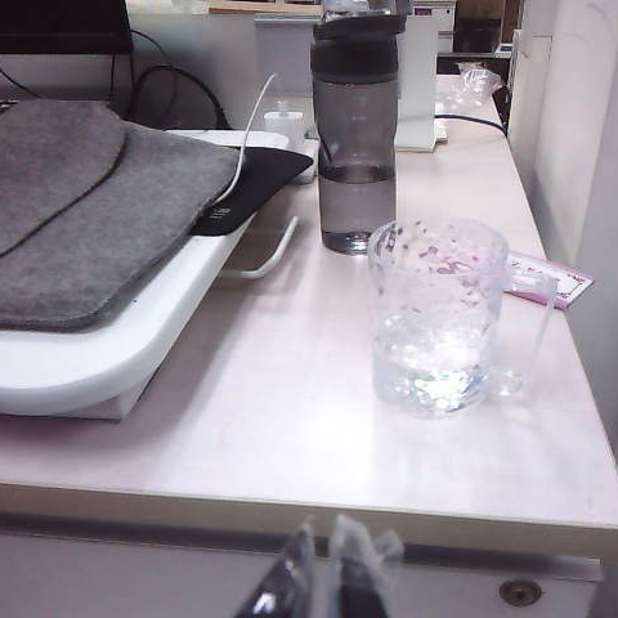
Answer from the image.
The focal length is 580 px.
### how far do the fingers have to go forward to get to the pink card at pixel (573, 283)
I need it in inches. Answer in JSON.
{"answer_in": 14.1}

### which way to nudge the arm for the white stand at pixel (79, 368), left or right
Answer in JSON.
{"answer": "left"}

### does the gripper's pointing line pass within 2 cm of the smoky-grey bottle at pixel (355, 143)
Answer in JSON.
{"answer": false}

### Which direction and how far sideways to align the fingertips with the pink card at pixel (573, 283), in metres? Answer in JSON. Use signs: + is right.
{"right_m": 0.163}

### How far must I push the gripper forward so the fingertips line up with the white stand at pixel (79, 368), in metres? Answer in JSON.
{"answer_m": 0.175}

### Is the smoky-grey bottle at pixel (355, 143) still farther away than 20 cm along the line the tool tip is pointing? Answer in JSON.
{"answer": true}

